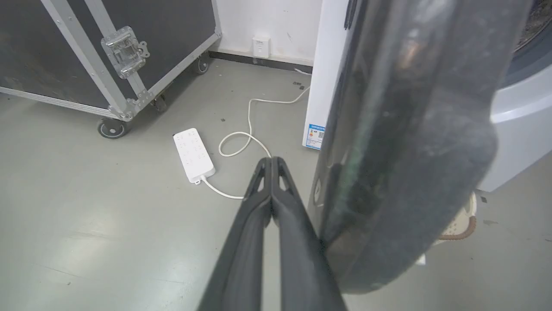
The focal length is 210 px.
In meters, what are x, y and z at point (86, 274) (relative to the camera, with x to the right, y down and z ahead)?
(-0.499, 0.327, 0.535)

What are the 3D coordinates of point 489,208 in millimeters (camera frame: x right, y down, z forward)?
(665, 178, 619)

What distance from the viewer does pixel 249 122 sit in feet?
2.97

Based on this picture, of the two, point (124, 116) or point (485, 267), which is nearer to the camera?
point (485, 267)

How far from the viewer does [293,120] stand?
898mm

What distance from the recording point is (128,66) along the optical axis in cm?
67.0

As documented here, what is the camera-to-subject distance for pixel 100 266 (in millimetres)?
549

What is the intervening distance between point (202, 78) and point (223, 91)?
19.3cm

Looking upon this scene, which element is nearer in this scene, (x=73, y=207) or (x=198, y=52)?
(x=73, y=207)

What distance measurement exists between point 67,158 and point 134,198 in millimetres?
410

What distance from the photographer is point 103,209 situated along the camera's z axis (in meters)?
0.66

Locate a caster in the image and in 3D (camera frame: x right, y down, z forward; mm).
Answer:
(111, 128), at (-653, -91, 833)

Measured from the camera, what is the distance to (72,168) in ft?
2.55

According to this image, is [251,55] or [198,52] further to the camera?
[251,55]

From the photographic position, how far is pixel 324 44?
47.6 centimetres

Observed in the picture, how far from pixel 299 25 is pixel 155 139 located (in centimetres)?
83.6

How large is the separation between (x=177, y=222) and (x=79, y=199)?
1.228ft

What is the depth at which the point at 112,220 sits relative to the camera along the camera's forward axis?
25.09 inches
